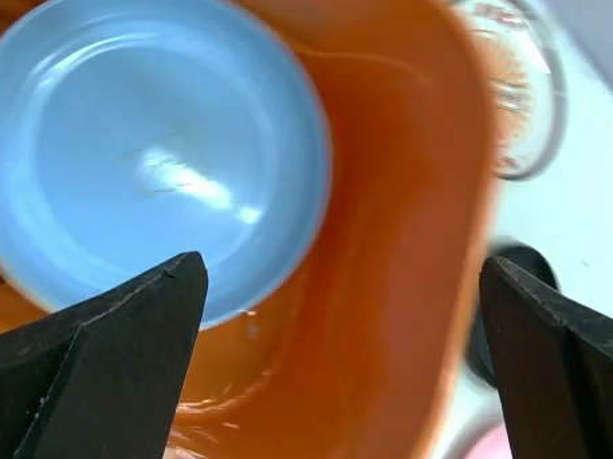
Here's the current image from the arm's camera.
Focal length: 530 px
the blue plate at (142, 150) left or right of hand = left
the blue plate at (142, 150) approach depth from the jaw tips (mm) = 146
